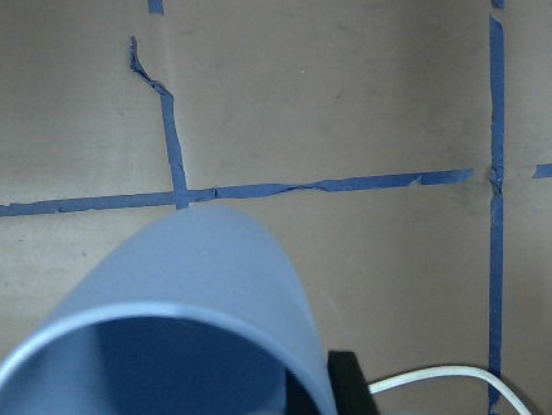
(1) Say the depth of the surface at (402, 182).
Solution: 43.2 cm
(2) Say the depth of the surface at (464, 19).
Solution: 39.6 cm
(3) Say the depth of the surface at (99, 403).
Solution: 18.5 cm
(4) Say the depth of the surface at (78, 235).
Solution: 45.1 cm
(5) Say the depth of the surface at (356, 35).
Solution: 40.1 cm
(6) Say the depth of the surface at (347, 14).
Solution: 39.7 cm
